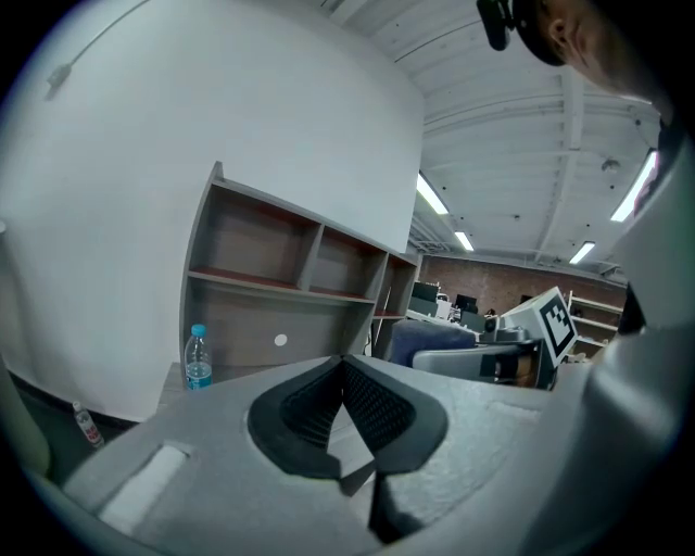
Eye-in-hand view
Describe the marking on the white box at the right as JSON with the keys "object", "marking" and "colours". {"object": "white box", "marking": "square fiducial-style marker", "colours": ["black", "white"]}
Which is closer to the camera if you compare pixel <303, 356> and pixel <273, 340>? pixel <273, 340>
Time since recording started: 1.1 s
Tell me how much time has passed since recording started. 1.1 s
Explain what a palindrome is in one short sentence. A palindrome is a word or phrase that reads the same forwards and backwards.
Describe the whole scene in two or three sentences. A wide fisheye view shows a gripper with dark, textured fingers in front of a grey shelving unit against a white wall. A plastic bottle with a blue cap stands by the shelves, and another bottle is lower down at the left. On the right are a box with a printed marker, office furniture, ceiling lights and part of a person wearing a cap.
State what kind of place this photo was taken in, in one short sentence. It looks like an indoor office or workshop.
